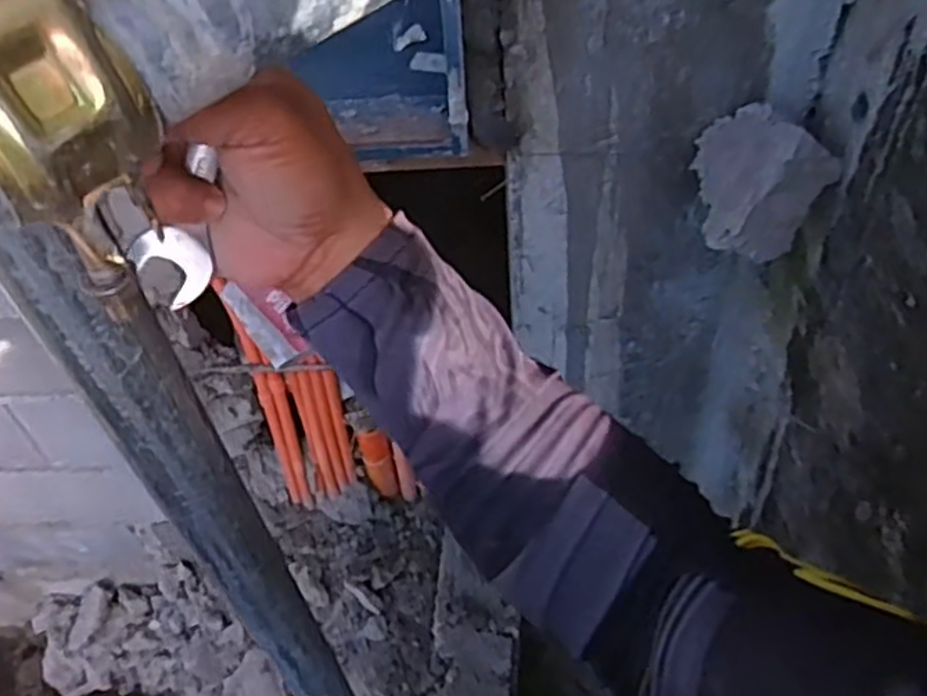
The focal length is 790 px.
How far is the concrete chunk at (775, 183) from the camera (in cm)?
74.7
